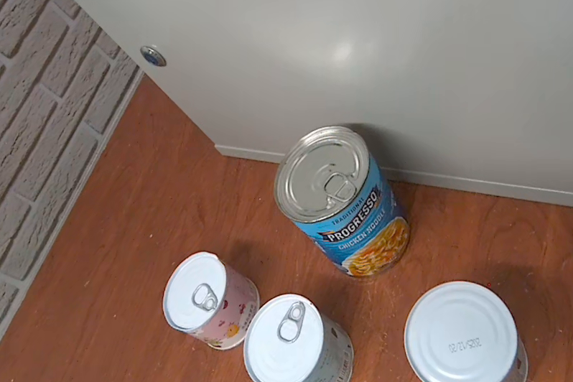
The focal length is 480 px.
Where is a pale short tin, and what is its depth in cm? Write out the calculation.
Location: (299, 352)
Opposite edges: (249, 327), (351, 373)
Span in pixels = √((351 - 249)² + (373 - 327)²) = 112 px
Real span ≈ 9.4 cm
Distance = focal length · real span / span in pixels = 480 · 9.4 / 112 = 40.3 cm
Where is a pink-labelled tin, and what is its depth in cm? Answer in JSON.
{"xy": [208, 298], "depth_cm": 45.9}
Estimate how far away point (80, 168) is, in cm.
85.0
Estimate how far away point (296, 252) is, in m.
0.511
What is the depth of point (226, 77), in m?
0.460
